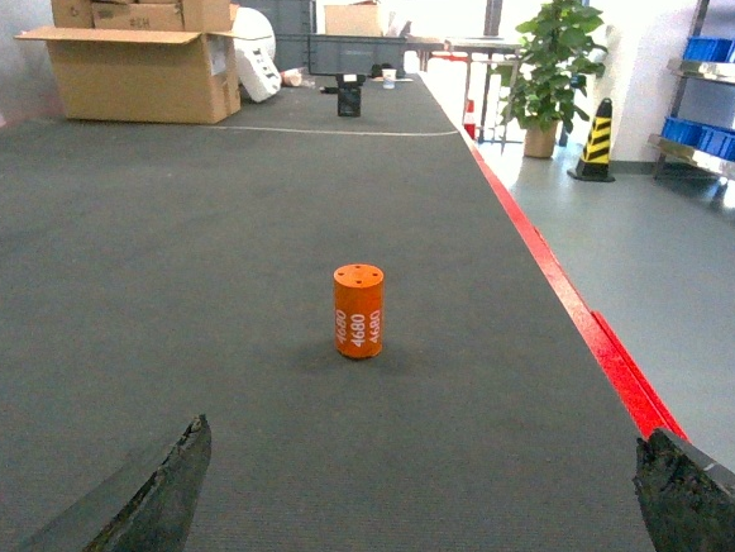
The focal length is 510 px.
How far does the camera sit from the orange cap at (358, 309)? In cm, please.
about 44.9 cm
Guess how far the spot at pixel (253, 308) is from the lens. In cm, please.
about 56.2 cm
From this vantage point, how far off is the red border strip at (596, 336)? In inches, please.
about 20.5 in
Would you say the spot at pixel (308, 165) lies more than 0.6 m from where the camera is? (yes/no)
yes
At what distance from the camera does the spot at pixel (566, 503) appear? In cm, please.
about 33.3 cm
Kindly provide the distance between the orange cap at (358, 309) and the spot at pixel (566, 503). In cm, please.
about 22.0 cm
